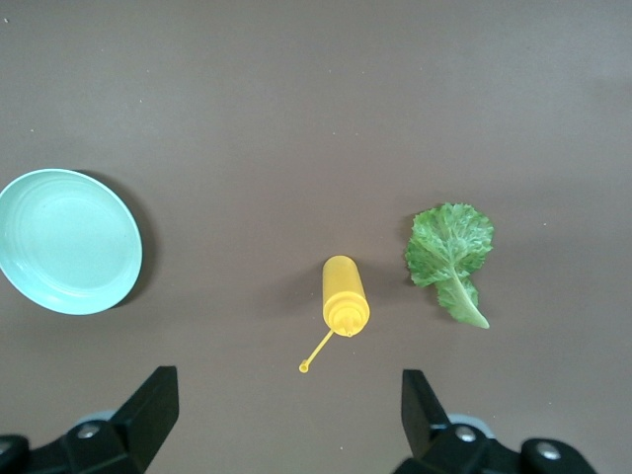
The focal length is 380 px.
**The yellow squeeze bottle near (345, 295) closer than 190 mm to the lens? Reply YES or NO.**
NO

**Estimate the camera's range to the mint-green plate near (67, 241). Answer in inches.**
approx. 20.3 in

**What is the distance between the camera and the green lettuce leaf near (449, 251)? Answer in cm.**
approx. 49.5 cm

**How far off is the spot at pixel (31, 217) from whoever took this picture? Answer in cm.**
approx. 50.5 cm

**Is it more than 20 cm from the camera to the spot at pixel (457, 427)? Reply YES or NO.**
NO

